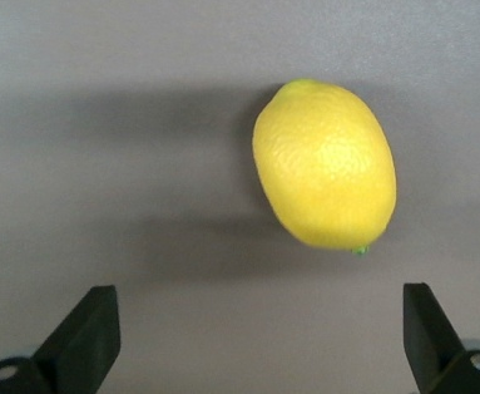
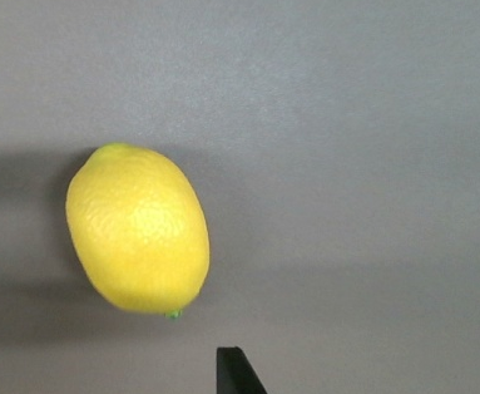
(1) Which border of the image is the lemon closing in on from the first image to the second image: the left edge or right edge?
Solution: left edge
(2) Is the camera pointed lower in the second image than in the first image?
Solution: no
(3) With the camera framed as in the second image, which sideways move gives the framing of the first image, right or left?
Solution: left
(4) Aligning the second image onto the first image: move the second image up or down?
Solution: up
